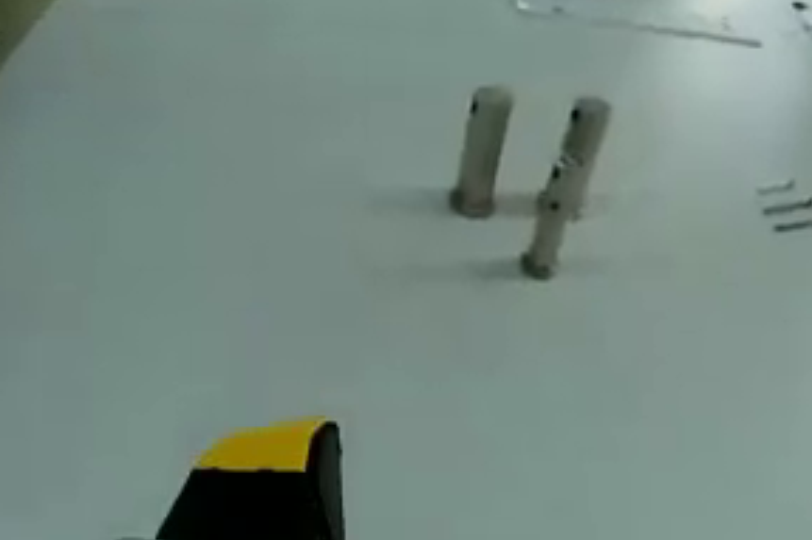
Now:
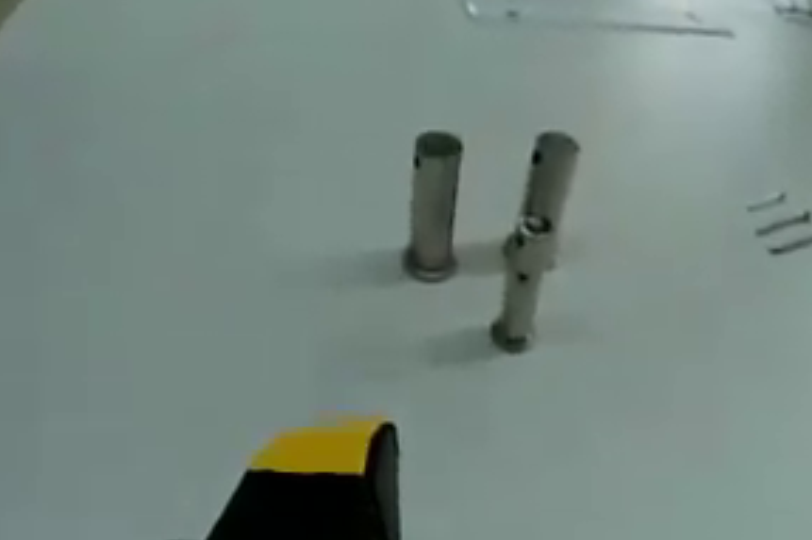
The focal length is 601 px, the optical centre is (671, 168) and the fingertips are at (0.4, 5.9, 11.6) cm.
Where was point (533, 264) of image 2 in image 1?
[563, 198]
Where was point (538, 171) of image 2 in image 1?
[575, 127]
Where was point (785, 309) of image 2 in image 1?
[786, 281]
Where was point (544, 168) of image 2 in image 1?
[580, 124]
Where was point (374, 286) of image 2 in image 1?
[420, 217]
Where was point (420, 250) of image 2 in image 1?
[465, 191]
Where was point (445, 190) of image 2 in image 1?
[492, 141]
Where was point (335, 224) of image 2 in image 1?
[388, 166]
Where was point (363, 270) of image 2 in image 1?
[410, 204]
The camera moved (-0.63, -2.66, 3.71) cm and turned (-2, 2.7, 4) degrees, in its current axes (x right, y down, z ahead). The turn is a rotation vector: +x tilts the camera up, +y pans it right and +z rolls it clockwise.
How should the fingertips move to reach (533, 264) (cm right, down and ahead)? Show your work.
In image 1: (563, 198)
Lens distortion: small
With the camera's turn undone = (563, 198) rotated by (2, -2.7, -4) degrees = (535, 186)
Disparity in y = 186 − 264 = -78 px
Pixels from centre = 186 − 168 = 18 px
Depth = (focal length × move down − pixels from centre × move ahead) ÷ disparity = (601 × (-2.66) − 18 × 3.71) ÷ (-78) = (-1598.66 − 66.78) ÷ (-78) = -1665.44 ÷ (-78) = 21.4 cm
Right of the camera = (x − centre x) × depth ÷ focal length = (533 − 671) × 21.4 ÷ 601 = -4.9 cm
Down from the camera = (y − centre y) × depth ÷ focal length = (264 − 168) × 21.4 ÷ 601 = 3.4 cm
Offset = (right, down, depth) − fingertips = (-4.9, 3.4, 21.4) − (0.4, 5.9, 11.6) = (-5.3, -2.5, 9.8) cm
Is that point where the fingertips would close? no
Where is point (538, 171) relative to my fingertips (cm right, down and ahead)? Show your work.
In image 1: (575, 127)
Lens distortion: small
With the camera's turn undone = (575, 127) rotated by (2, -2.7, -4) degrees = (542, 113)
Disparity in y = 113 − 171 = -58 px
Pixels from centre = 113 − 168 = -55 px
Depth = (focal length × move down − pixels from centre × move ahead) ÷ disparity = (601 × (-2.66) − (-55) × 3.71) ÷ (-58) = (-1598.66 − (-204.05)) ÷ (-58) = -1394.61 ÷ (-58) = 24.0 cm
Right of the camera = (x − centre x) × depth ÷ focal length = (538 − 671) × 24.0 ÷ 601 = -5.3 cm
Down from the camera = (y − centre y) × depth ÷ focal length = (171 − 168) × 24.0 ÷ 601 = 0.1 cm
Offset = (right, down, depth) − fingertips = (-5.3, 0.1, 24.0) − (0.4, 5.9, 11.6) = (-5.7, -5.8, 12.4) cm
Is that point where the fingertips would close? no
